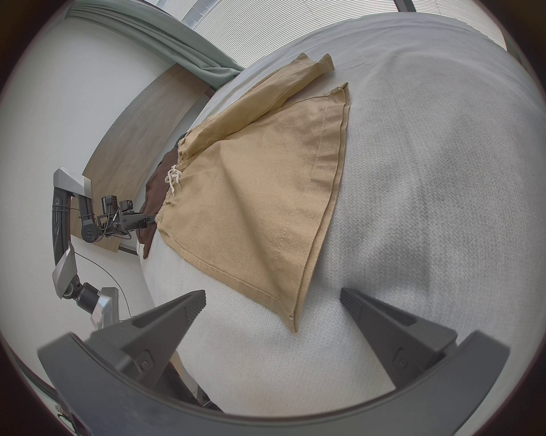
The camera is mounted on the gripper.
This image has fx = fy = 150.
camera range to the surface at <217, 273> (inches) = 5.5
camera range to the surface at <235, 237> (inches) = 5.6
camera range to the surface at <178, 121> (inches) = 33.6
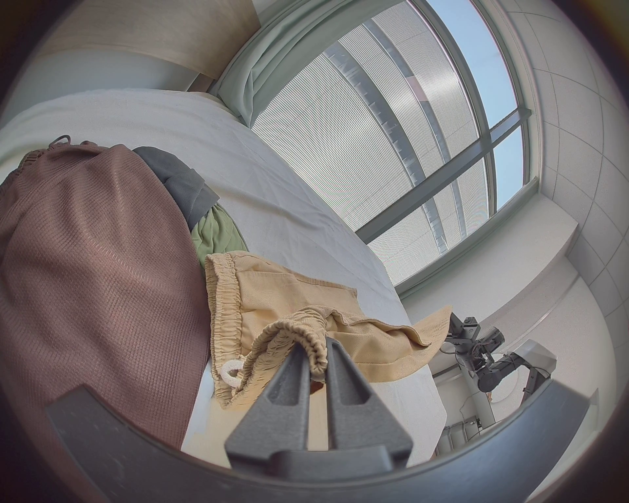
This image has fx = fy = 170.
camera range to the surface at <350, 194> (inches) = 52.5
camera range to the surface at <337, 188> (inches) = 50.4
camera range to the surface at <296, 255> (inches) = 16.1
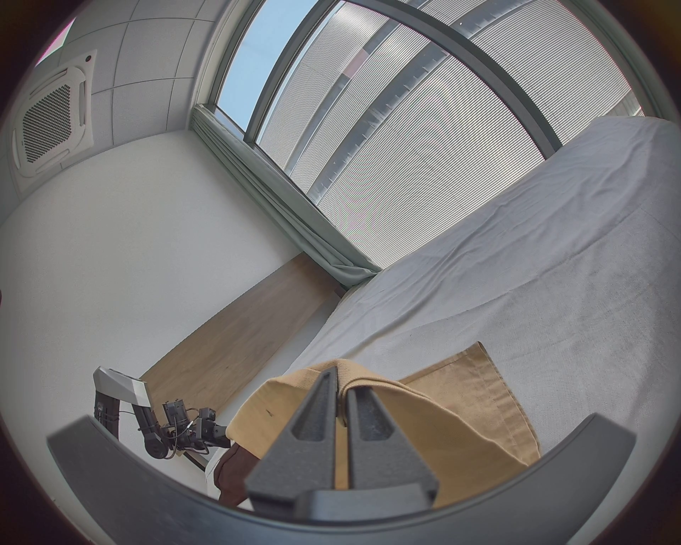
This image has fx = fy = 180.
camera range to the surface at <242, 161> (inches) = 49.2
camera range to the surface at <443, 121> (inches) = 28.6
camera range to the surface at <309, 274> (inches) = 54.0
